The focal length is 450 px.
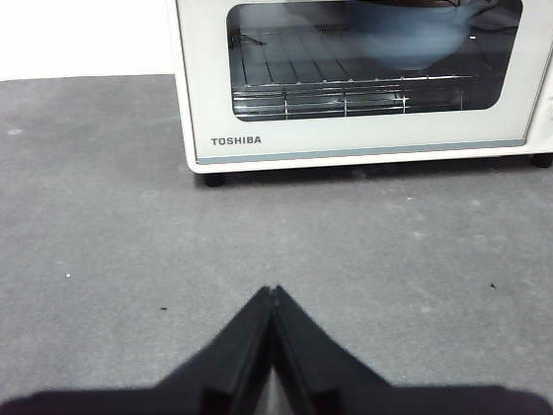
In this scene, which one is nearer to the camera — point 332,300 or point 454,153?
point 332,300

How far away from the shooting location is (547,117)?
376 millimetres

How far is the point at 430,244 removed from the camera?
33.3 cm

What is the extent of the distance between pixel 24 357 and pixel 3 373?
0.042ft

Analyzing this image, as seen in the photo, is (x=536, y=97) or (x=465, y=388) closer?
(x=465, y=388)

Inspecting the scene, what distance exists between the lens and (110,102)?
58.1cm

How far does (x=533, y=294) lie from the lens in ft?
0.950

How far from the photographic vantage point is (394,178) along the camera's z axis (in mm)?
413

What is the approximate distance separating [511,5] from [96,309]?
0.352 meters

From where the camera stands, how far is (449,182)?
0.407 metres

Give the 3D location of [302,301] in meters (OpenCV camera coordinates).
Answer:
(0.017, 0.060, 0.284)

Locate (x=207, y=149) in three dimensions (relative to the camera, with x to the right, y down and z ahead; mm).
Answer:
(-57, -48, 369)

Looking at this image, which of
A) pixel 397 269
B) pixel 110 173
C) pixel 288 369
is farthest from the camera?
pixel 110 173

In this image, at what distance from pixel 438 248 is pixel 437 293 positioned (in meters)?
0.048

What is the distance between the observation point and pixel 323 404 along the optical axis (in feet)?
0.207

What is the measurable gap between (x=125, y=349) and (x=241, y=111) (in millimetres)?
194

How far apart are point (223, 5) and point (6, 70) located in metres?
0.504

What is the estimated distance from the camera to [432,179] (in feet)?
1.349

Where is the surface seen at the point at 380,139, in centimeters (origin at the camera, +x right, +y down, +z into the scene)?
(8.7, -5.7, 37.8)

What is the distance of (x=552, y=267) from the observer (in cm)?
31.2

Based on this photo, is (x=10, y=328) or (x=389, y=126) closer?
(x=10, y=328)

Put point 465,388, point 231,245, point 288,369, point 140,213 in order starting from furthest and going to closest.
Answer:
point 140,213 > point 231,245 > point 288,369 > point 465,388

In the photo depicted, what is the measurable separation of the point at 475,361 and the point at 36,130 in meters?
0.489
